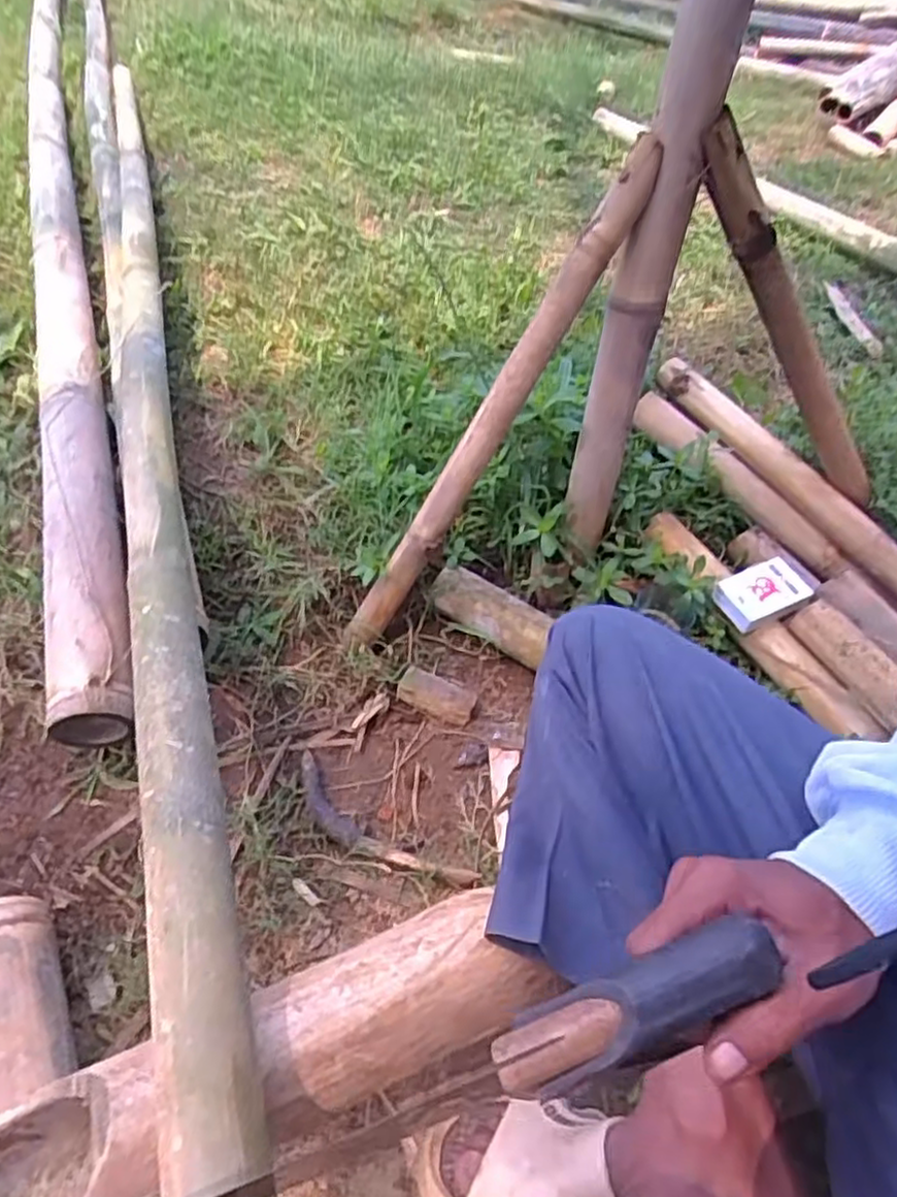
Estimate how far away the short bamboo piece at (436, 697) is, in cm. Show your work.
Edges: (400, 679), (472, 715)
Actual span ≈ 9.3 cm
Span in the image = √((472 - 400)² + (715 - 679)²) = 80 px
Focal length ≈ 710 px
Depth = focal length × actual span / span in the image = 710 × 9.3 / 80 = 82.5 cm
